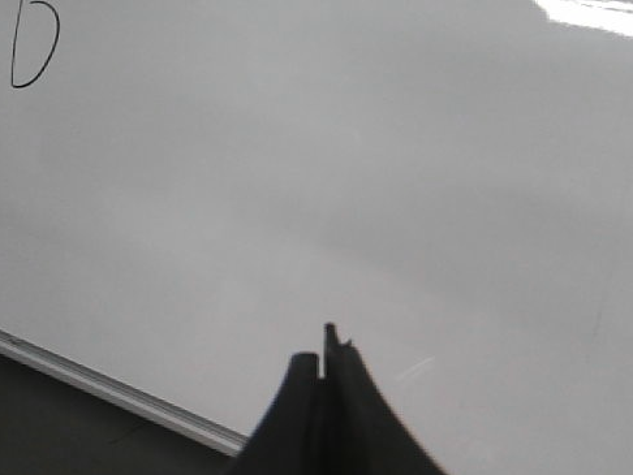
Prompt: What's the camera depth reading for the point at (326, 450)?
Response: 88 mm

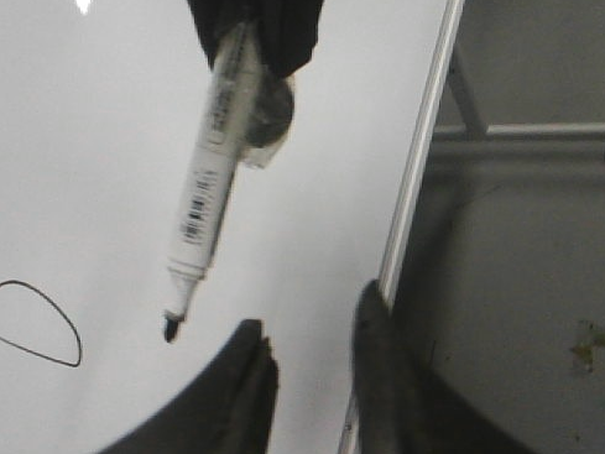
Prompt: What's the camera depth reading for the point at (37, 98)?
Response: 354 mm

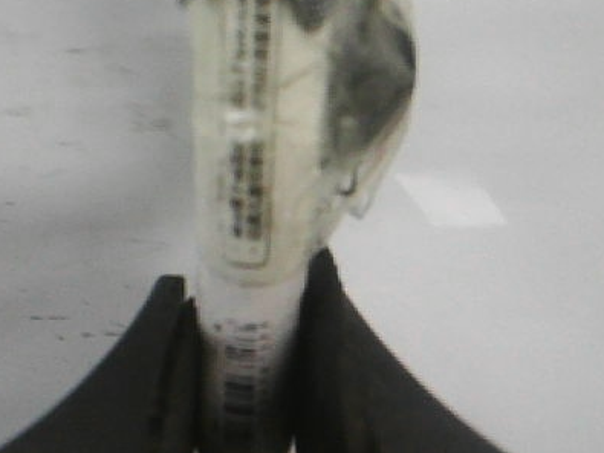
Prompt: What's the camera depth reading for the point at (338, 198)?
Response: 129 mm

